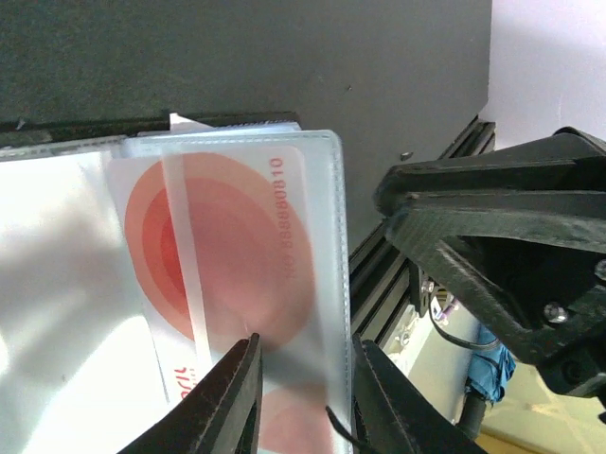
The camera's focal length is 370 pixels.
1. How far do you reckon the red card at <228, 256> is from the surface at <182, 421>? Answer in a sentence.
The direct distance between the red card at <228, 256> and the surface at <182, 421> works out to 3.9 centimeters.
2. Is the red card at <228, 256> or the surface at <572, 413> the nearer one? Answer in a sentence.
Of the red card at <228, 256> and the surface at <572, 413>, the shallower in depth is the red card at <228, 256>.
3. Answer this for the image: the surface at <169, 132> closer to the camera than the surface at <240, 410>?
No
4. How far off is the surface at <48, 46> from the surface at <572, 413>? Answer in a sentence.
From the surface at <572, 413> to the surface at <48, 46> it is 393.8 centimeters.
